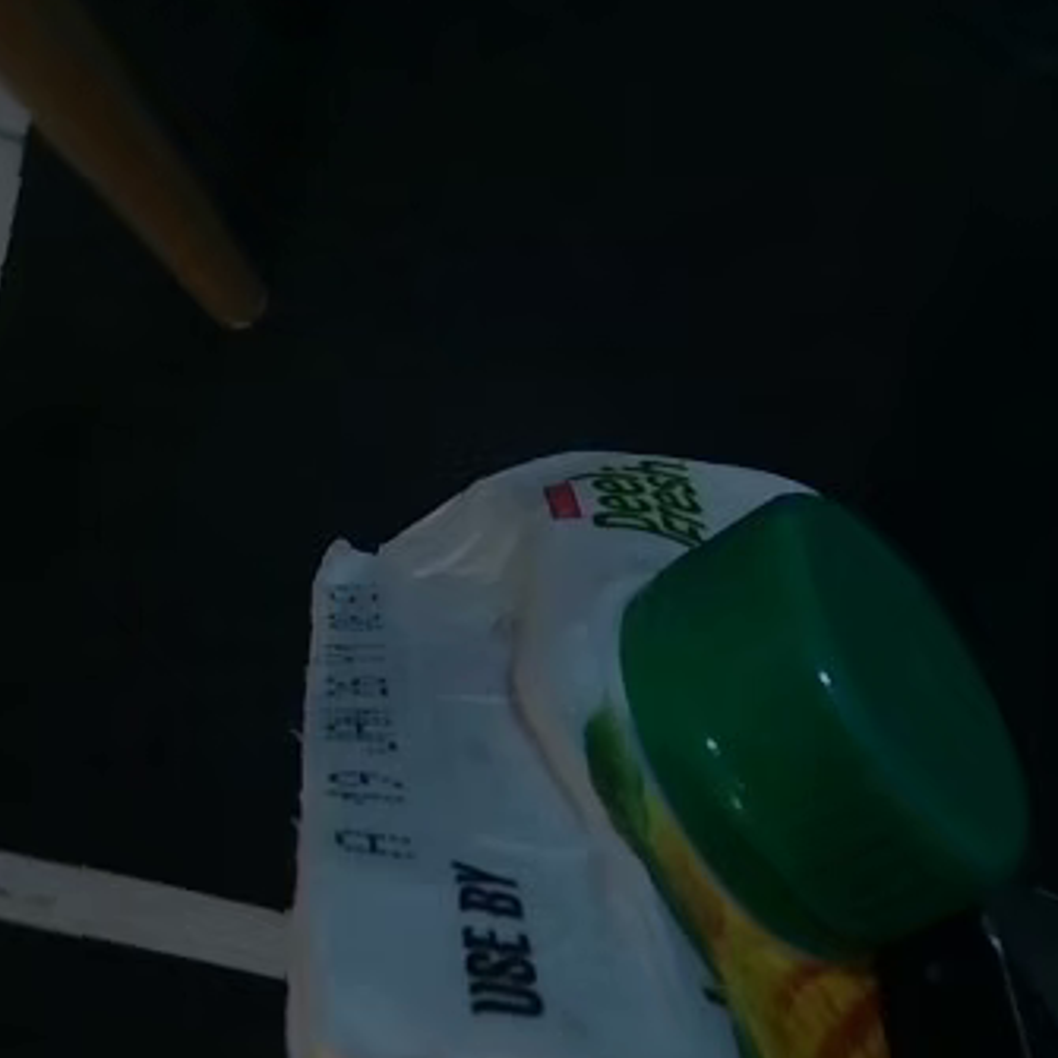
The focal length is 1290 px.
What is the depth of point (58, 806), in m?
0.564
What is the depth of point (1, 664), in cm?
56.4
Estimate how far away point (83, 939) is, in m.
0.563
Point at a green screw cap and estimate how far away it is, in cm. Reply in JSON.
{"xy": [816, 718], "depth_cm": 7.2}
